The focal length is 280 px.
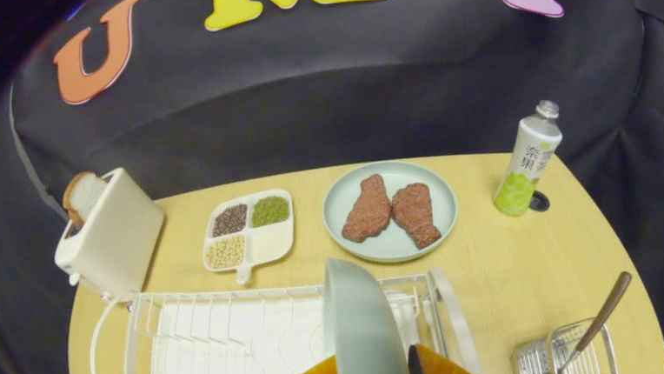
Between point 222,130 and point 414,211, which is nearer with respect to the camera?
point 414,211

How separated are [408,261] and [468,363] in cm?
21.4

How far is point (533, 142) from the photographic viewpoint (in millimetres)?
297

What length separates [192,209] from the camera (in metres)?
0.552

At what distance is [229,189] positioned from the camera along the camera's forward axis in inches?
22.91

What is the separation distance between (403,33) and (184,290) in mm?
655

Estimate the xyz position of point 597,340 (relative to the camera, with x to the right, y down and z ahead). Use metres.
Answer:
(0.358, 0.223, 0.188)

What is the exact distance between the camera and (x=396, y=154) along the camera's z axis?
2.217 feet

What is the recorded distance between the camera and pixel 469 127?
2.025 feet

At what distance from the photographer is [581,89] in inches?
18.64

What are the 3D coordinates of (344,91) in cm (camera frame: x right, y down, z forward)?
(1.7, -23.2, 56.1)

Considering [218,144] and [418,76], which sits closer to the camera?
[418,76]

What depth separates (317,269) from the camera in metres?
0.381

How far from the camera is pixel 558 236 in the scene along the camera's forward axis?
1.130 feet

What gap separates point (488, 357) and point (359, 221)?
0.290 m

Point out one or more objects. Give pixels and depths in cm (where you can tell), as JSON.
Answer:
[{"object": "plate", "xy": [364, 363]}, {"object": "dish rack", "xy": [213, 345], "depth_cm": 29.6}]

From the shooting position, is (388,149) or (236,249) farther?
(388,149)

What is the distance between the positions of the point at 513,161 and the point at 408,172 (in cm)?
19.7
